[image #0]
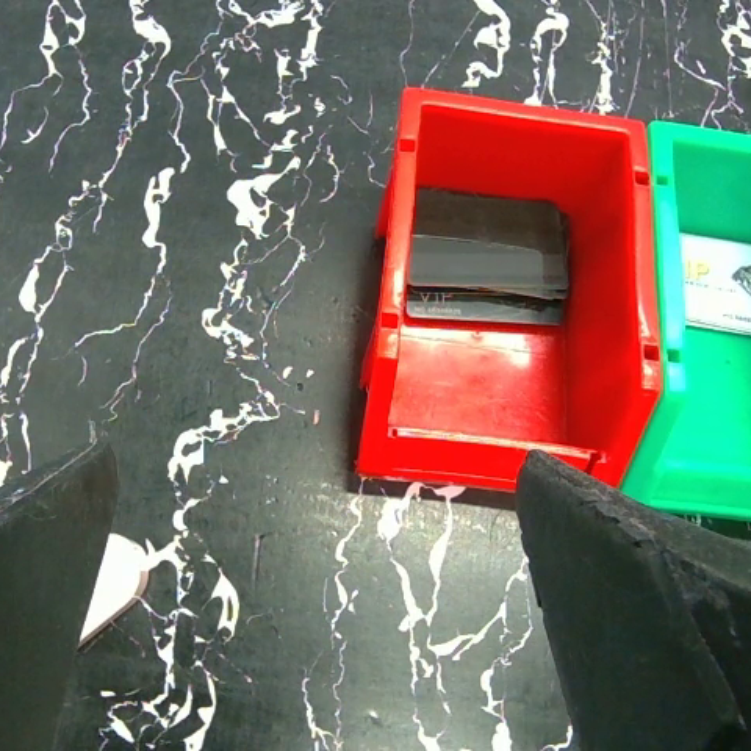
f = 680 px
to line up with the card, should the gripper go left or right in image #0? right
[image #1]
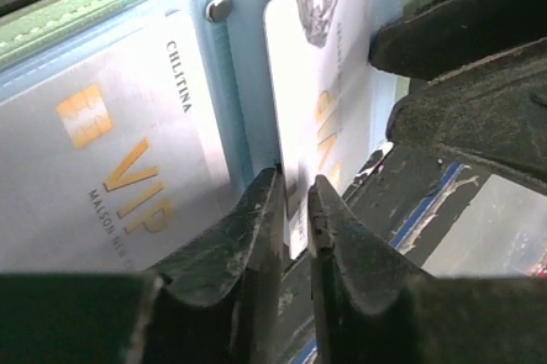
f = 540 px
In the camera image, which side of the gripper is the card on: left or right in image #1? left
